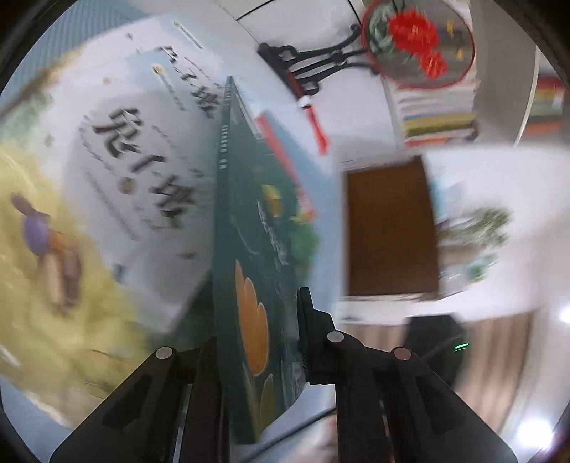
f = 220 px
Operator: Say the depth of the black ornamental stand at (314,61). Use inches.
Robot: 11.0 inches
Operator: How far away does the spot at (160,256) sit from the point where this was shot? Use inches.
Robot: 4.5 inches
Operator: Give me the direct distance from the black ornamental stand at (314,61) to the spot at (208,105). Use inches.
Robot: 10.0 inches
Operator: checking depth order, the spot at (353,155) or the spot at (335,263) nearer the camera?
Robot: The spot at (335,263)
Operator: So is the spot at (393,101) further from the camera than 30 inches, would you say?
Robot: No
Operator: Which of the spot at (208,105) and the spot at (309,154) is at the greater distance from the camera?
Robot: The spot at (309,154)
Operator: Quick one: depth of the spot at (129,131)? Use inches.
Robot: 3.9 inches
